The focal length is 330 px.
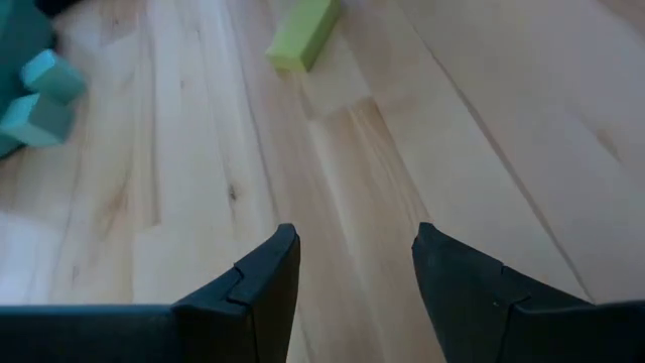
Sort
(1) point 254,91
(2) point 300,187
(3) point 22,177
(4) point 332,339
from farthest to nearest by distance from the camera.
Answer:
(3) point 22,177, (1) point 254,91, (2) point 300,187, (4) point 332,339

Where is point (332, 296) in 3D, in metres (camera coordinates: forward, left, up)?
(0.160, -0.003, -0.055)

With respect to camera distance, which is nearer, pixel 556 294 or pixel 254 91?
pixel 556 294

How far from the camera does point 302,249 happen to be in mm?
175

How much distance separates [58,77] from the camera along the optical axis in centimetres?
27.7

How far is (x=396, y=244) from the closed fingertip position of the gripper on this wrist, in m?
0.059

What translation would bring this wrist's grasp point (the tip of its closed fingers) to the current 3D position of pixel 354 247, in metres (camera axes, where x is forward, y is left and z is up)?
(0.058, -0.005, -0.013)

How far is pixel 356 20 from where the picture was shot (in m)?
0.235

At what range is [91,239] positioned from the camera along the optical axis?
0.220 m

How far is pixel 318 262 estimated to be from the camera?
0.555 feet

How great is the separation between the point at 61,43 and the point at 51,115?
0.136m

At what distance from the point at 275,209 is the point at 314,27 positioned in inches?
5.26

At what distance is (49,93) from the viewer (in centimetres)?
27.8

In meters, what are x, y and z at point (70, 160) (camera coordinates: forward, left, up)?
(0.262, 0.207, 0.019)

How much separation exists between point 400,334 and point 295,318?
51 millimetres

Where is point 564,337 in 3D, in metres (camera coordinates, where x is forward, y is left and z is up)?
(0.047, -0.035, -0.022)

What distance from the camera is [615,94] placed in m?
0.162

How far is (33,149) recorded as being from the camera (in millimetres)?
282

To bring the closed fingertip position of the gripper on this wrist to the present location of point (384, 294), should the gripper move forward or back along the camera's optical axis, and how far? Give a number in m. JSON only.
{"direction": "forward", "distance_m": 0.044}

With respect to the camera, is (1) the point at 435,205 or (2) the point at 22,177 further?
(2) the point at 22,177

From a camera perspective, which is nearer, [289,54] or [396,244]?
[396,244]

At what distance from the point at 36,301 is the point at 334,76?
0.801 feet

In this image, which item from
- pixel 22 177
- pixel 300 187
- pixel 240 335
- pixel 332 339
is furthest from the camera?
pixel 22 177

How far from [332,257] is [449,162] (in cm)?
7.9

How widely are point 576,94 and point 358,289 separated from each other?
0.495 ft

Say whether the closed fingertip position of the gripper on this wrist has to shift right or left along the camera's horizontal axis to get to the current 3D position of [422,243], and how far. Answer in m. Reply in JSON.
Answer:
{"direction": "right", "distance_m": 0.018}

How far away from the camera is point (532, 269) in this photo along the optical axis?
5.53 inches
